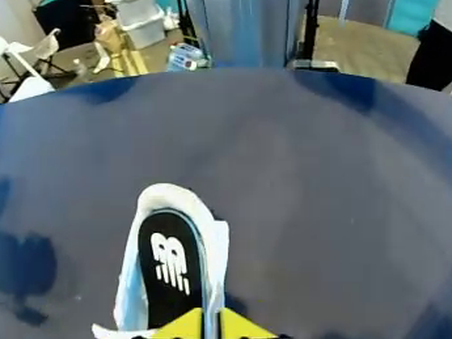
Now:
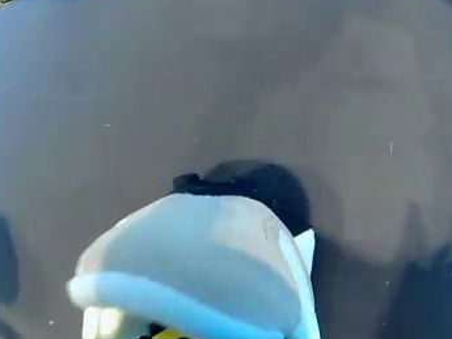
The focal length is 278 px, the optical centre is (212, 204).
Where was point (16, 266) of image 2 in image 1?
[54, 268]
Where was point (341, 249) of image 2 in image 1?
[244, 236]
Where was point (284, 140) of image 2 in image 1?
[213, 190]
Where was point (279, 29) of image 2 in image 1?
[213, 136]
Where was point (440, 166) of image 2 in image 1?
[300, 192]
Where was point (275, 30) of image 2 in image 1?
[211, 137]
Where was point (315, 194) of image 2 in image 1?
[228, 212]
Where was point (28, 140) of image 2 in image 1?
[69, 193]
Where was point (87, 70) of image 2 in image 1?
[109, 156]
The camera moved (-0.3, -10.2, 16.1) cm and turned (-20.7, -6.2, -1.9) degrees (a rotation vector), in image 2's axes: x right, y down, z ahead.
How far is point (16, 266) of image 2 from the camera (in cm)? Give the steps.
In image 1: (54, 268)
Lens distortion: too large to triangulate
Depth by eye ≈ 20.2 cm
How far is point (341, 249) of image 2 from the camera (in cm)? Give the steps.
In image 1: (244, 236)
Lens distortion: too large to triangulate
Depth by eye ≈ 14.8 cm
